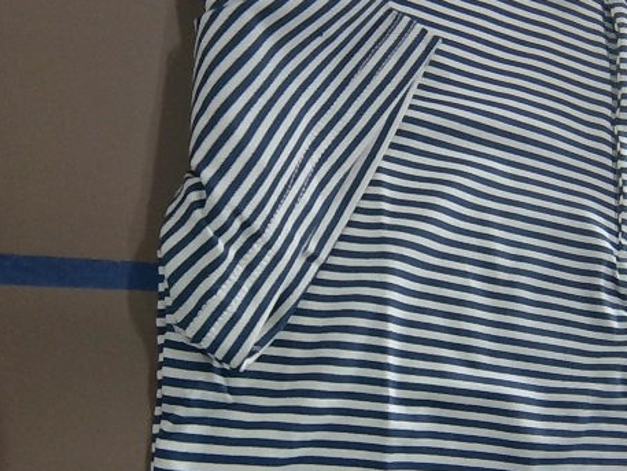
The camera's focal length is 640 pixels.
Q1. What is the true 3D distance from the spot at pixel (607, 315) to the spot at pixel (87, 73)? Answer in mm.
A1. 245 millimetres

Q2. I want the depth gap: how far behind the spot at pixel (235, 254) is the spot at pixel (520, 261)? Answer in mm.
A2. 63 millimetres

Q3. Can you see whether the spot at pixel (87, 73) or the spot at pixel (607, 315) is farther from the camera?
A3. The spot at pixel (607, 315)

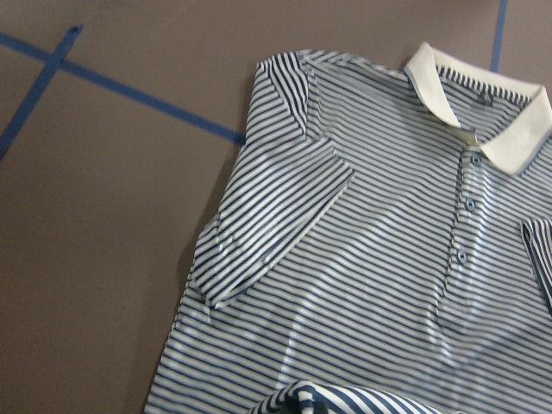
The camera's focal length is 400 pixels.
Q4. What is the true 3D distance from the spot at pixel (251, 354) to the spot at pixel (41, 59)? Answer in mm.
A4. 294 millimetres

